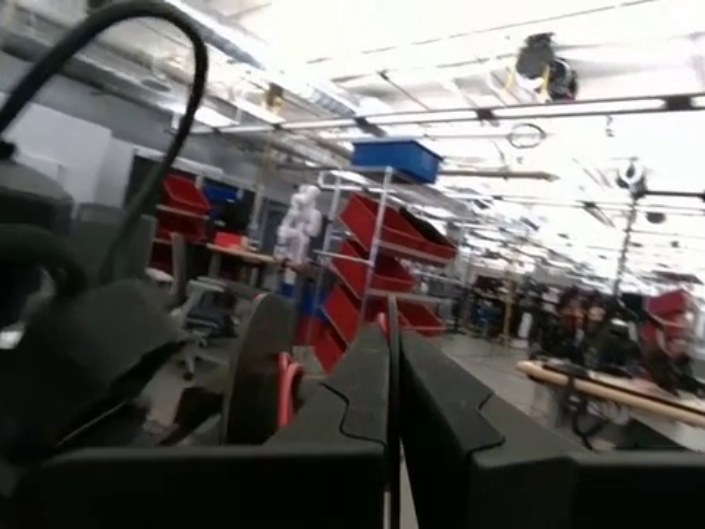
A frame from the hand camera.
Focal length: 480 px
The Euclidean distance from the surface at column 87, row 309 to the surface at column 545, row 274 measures 5.771 meters.
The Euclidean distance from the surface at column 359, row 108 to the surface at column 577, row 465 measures 5.334 meters.
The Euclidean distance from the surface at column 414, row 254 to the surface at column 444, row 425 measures 3.440 meters.
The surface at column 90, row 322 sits 0.167 meters from the camera.
